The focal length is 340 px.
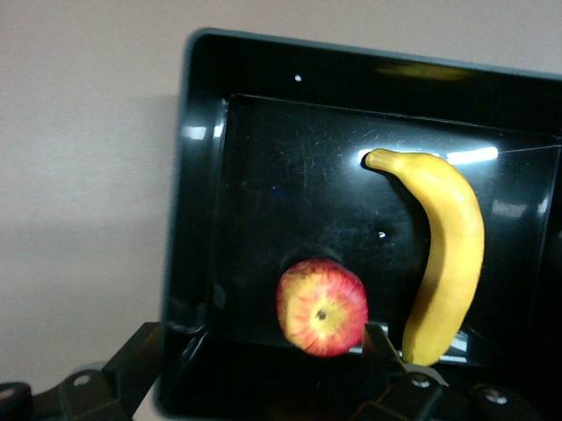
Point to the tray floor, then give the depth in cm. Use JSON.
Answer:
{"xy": [290, 184], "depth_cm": 30.3}

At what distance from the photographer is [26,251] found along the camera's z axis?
304 millimetres

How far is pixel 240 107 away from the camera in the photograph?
0.978ft

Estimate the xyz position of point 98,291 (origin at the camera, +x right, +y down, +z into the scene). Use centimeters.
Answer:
(-16.9, 7.1, 30.8)

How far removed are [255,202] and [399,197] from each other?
0.128 meters

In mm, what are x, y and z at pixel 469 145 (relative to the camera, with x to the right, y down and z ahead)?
(166, -62, 302)

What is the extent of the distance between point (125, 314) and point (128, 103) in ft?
0.623

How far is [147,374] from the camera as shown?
13.5 centimetres

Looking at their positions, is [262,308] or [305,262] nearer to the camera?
[305,262]

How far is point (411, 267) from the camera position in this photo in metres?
0.310

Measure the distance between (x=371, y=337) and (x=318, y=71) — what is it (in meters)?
0.177

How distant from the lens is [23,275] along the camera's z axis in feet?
1.004

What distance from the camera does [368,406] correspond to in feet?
0.284

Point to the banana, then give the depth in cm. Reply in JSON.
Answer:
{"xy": [448, 254], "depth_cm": 27.1}

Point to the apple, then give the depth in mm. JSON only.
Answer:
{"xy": [322, 307], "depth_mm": 244}

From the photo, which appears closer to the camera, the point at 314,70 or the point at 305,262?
the point at 314,70

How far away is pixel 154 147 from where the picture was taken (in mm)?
300

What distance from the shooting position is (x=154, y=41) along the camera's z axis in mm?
293

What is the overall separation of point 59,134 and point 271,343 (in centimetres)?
26.7

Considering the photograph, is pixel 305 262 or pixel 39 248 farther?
pixel 39 248
